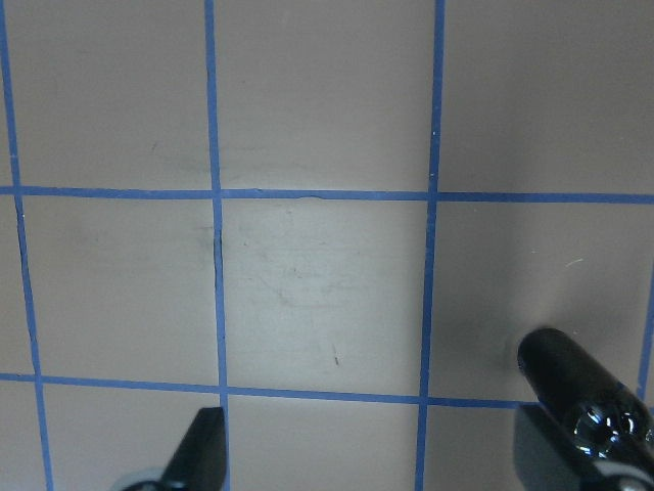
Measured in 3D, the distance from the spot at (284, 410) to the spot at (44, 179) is 38 cm.
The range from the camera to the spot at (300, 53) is 49 cm.
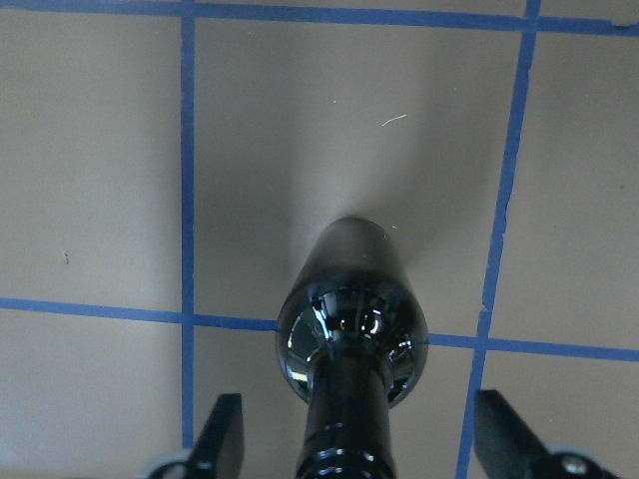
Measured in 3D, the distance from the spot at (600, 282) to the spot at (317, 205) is 23 cm.
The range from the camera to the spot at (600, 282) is 35 cm.
